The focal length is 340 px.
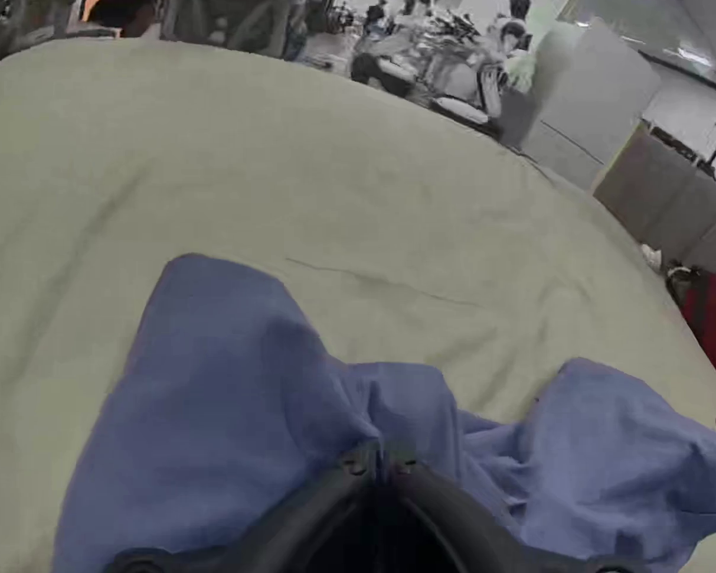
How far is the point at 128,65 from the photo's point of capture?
0.448 m

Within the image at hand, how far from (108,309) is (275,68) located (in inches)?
29.03

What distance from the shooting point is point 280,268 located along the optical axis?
216mm

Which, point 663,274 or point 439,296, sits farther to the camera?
point 663,274

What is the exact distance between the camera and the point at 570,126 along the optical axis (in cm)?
253.1

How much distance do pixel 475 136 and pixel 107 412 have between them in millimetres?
975

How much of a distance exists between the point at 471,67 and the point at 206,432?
3547 millimetres

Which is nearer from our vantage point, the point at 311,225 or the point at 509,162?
the point at 311,225

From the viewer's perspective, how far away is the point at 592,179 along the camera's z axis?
2813mm

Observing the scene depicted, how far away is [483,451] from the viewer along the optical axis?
0.141 meters

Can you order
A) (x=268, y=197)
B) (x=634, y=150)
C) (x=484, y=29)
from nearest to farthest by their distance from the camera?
(x=268, y=197)
(x=634, y=150)
(x=484, y=29)

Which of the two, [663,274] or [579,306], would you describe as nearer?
[579,306]

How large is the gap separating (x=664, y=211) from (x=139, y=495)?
1300 millimetres

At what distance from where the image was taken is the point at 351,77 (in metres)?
3.144

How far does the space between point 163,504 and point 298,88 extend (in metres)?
0.669

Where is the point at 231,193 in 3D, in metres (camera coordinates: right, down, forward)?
(-0.104, -0.077, 0.259)

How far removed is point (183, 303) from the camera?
132mm

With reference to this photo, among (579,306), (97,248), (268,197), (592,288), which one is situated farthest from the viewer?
(592,288)

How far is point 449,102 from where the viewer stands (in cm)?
259.1

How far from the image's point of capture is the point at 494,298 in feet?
0.927

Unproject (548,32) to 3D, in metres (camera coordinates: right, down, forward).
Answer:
(1.916, -2.686, 2.460)

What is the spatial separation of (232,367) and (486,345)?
0.600 ft

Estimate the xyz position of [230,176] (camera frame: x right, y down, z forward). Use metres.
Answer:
(-0.114, -0.098, 0.276)
